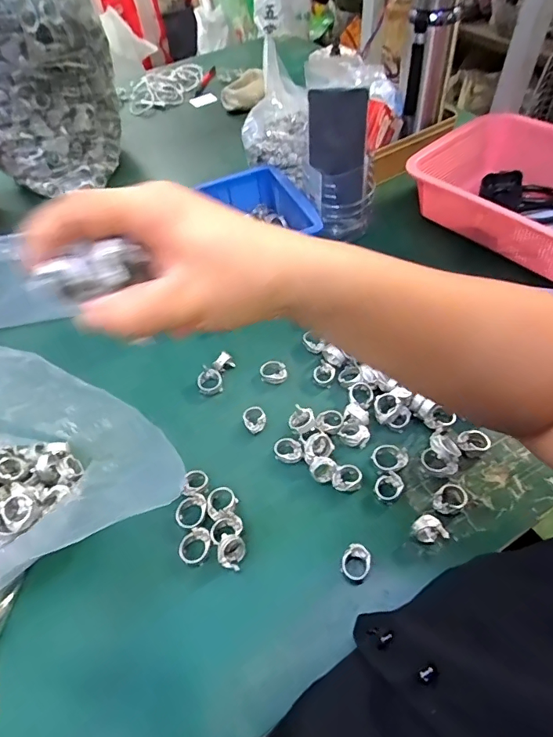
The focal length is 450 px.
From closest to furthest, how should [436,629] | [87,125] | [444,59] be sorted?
[436,629] → [444,59] → [87,125]

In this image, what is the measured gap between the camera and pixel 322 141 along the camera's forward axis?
582mm

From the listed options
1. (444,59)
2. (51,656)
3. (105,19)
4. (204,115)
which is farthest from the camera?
(105,19)

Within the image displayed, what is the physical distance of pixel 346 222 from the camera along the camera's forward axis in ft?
2.122

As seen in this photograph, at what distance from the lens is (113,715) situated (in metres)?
0.346

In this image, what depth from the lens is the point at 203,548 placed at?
39.5 centimetres

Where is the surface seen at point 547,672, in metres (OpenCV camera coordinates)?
(0.112, 0.126, 0.188)

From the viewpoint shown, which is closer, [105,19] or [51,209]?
[51,209]

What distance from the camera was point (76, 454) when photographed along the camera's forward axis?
0.434 metres

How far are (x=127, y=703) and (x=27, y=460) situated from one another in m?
0.227

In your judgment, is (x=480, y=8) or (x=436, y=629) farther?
(x=480, y=8)

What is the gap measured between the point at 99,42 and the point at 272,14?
1518mm

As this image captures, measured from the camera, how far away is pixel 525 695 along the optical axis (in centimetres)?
18.3

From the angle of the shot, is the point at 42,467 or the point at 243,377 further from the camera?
the point at 243,377

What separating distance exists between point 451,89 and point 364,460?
1.968 meters

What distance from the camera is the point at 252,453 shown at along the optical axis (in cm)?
46.1

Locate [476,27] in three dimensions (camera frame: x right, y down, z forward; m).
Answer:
(0.714, -1.214, 1.637)

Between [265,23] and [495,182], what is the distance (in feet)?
5.880

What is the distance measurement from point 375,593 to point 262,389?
0.749 feet

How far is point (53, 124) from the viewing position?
2.348ft

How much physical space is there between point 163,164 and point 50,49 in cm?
33.9

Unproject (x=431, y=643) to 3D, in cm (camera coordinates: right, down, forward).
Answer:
(7.7, 13.7, 22.6)

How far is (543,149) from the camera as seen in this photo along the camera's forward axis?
0.648m
